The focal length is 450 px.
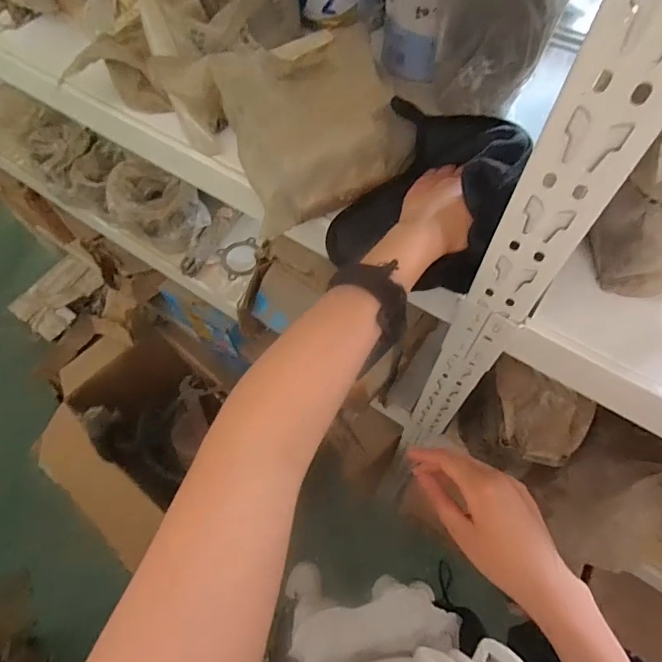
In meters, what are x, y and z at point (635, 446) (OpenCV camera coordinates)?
(0.375, 0.142, 0.554)

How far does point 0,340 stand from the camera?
1.684 m

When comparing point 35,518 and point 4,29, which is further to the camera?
point 35,518

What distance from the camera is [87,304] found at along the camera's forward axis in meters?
1.489

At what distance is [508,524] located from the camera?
0.335 meters

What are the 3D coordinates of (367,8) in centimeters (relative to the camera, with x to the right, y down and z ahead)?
(4.3, -37.9, 52.9)

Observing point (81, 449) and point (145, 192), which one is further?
point (81, 449)

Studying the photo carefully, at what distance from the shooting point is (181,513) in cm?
21.8

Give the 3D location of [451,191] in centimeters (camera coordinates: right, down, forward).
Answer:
(10.6, -12.2, 39.5)

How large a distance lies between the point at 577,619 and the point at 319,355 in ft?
0.836

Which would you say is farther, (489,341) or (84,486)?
(84,486)

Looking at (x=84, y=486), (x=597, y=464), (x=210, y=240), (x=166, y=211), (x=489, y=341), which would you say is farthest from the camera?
(x=84, y=486)

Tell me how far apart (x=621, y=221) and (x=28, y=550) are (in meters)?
1.742

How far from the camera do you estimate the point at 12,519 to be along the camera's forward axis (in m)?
1.393

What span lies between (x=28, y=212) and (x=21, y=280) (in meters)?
0.914

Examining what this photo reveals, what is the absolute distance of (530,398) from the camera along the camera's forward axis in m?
0.543

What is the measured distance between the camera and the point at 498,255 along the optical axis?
328mm

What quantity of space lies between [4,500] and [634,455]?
1659mm

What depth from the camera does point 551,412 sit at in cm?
53.5

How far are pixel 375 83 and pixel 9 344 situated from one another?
1779 mm

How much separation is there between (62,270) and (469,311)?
1547mm

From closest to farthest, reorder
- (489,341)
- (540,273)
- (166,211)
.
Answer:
(540,273), (489,341), (166,211)

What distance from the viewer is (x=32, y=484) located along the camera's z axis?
4.766 ft
